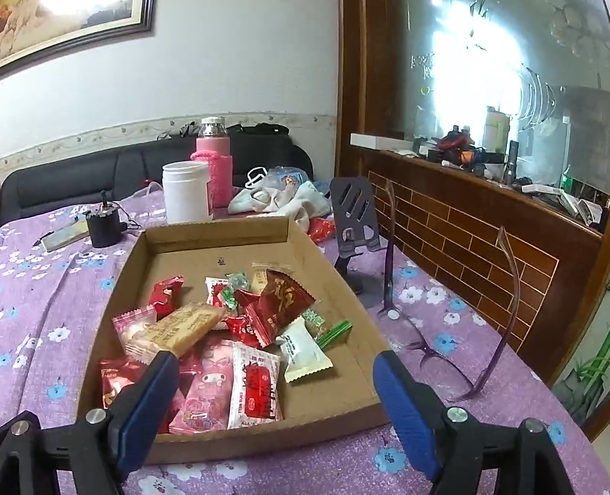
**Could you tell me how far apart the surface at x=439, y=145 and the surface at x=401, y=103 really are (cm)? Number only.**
48

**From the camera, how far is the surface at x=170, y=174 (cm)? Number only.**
44

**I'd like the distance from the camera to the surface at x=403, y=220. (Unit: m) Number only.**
1.11

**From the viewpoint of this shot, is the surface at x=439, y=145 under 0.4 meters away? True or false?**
false

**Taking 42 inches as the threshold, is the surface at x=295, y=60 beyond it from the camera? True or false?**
true

